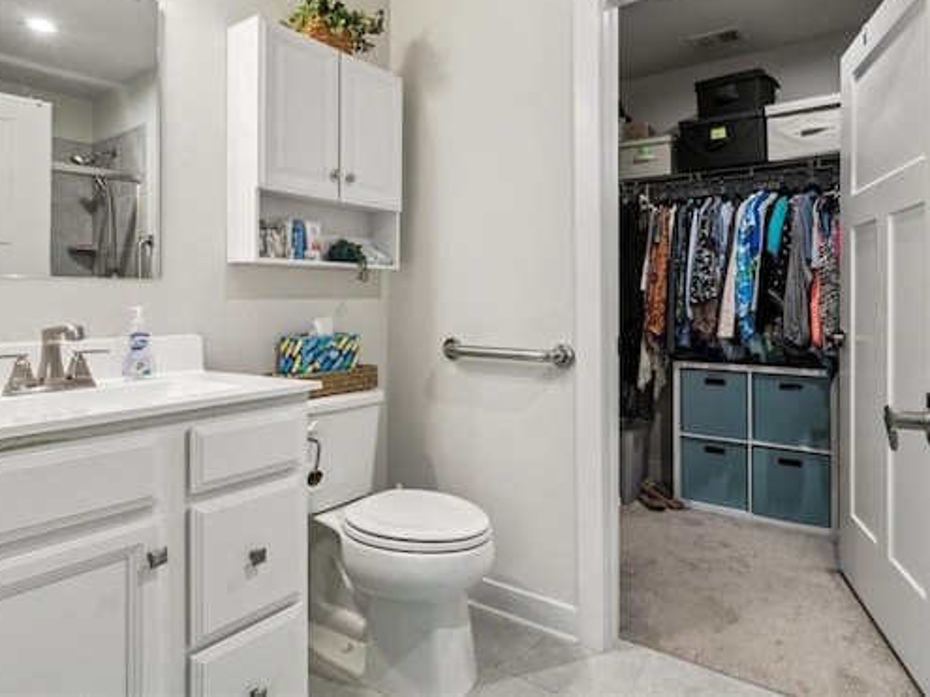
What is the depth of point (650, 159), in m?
3.367
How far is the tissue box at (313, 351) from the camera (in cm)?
197.3
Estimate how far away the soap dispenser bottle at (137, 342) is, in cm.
155.1
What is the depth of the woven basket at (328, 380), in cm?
198.9
